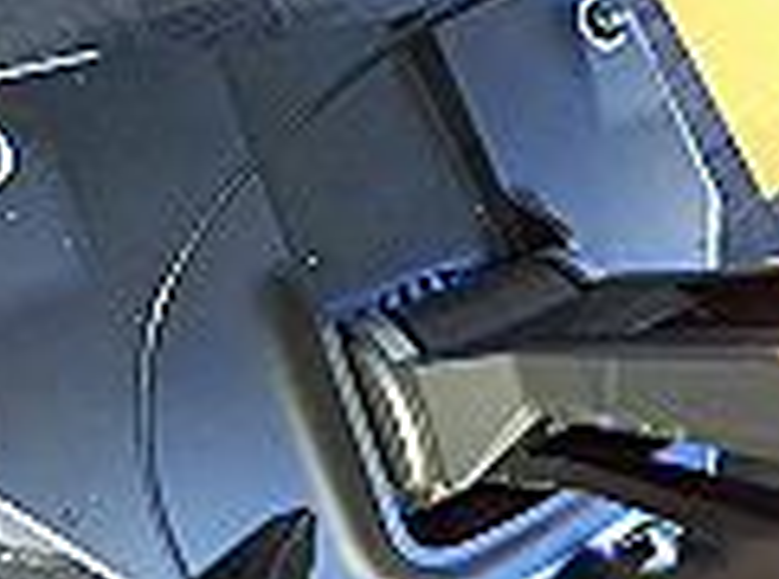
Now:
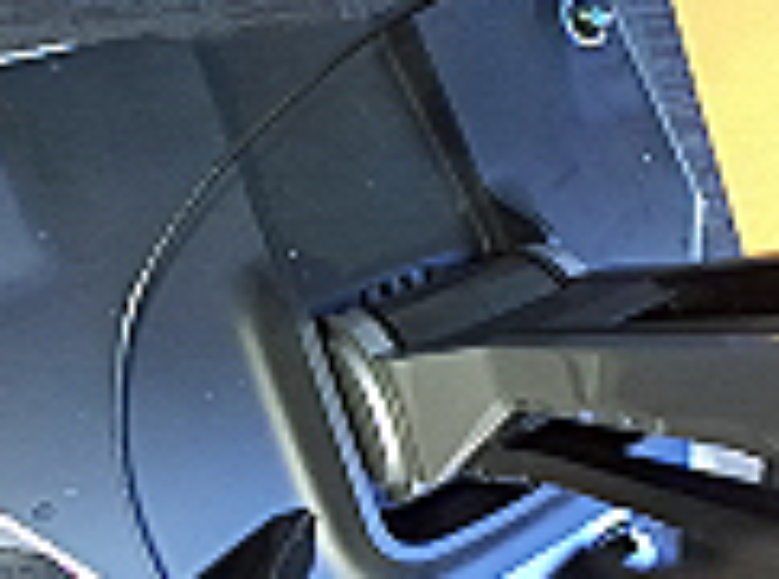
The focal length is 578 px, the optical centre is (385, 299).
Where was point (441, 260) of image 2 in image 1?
[458, 266]
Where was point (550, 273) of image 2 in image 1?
[572, 279]
